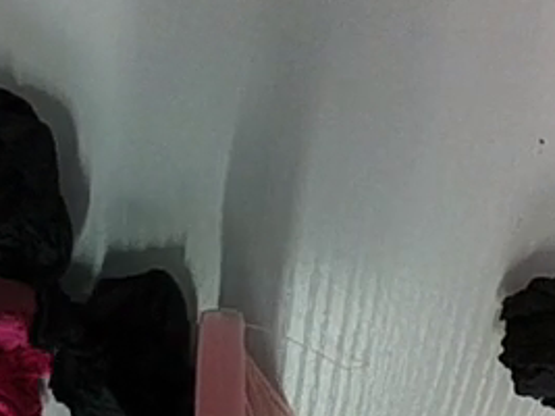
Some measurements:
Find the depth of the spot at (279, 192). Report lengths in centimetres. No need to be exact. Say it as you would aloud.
twenty centimetres
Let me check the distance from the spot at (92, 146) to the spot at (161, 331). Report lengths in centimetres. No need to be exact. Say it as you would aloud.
six centimetres
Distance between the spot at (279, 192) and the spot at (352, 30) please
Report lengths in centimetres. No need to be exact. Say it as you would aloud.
five centimetres
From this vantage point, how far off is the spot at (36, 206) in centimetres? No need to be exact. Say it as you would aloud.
nineteen centimetres
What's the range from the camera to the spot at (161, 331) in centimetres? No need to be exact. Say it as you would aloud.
twenty centimetres
